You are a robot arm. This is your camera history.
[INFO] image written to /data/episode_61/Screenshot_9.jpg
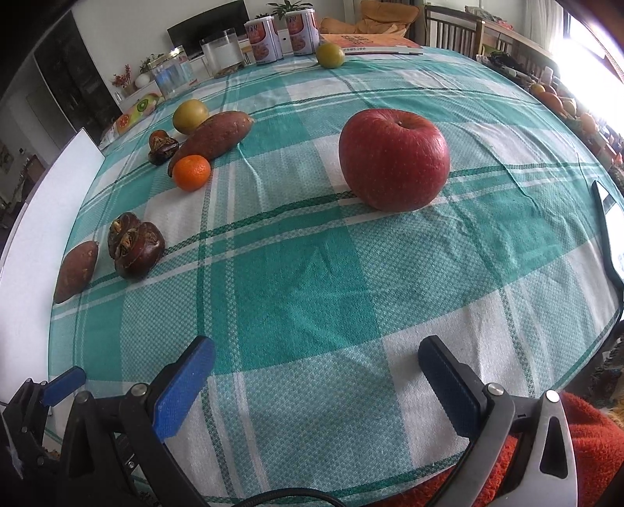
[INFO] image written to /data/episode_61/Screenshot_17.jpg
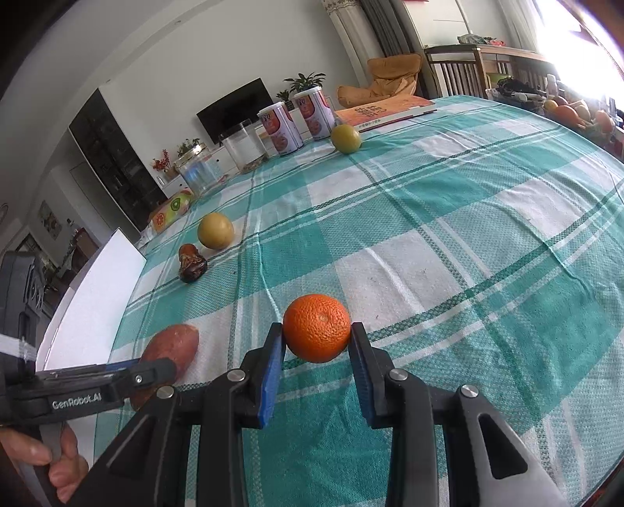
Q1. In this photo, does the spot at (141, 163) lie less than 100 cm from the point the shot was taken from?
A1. No

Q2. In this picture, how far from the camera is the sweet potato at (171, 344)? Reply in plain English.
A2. Somewhere near 16.4 cm.

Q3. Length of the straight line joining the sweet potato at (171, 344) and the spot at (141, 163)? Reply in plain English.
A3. It comes to 333.2 cm.

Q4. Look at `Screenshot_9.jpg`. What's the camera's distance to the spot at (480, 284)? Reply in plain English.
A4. Roughly 11.6 cm.

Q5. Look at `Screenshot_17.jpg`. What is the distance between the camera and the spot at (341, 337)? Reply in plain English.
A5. Somewhere near 10.6 cm.

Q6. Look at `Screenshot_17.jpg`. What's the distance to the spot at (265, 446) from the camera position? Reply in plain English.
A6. Roughly 11.3 cm.

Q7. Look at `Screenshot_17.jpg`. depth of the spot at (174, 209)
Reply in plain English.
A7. 50.7 cm from the camera.

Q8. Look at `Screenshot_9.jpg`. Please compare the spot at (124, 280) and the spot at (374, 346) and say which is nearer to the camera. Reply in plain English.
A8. the spot at (374, 346)

